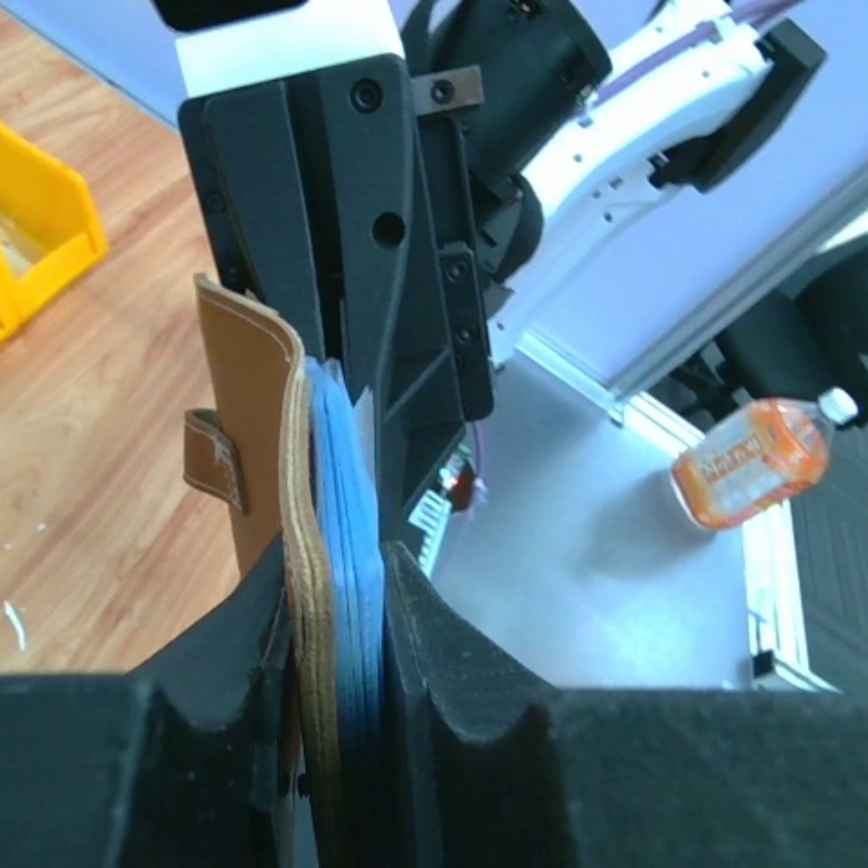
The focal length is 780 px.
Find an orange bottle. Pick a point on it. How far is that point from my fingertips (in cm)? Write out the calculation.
Where the fingertips would meet: at (341, 539), depth ≈ 14.9 cm
Orange bottle: at (760, 460), depth ≈ 82.0 cm
Forward = object depth - fingertip depth = 82.0 - 14.9 = 67.1 cm
Right of the fingertips ≈ 43.9 cm
Down from the fingertips ≈ 0.1 cm
Total distance = √(forward² + right² + down²) = √(67.1² + 43.9² + 0.1²) = 80.2 cm
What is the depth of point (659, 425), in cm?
97.9
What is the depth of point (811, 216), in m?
0.77
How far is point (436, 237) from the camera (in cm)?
21.9
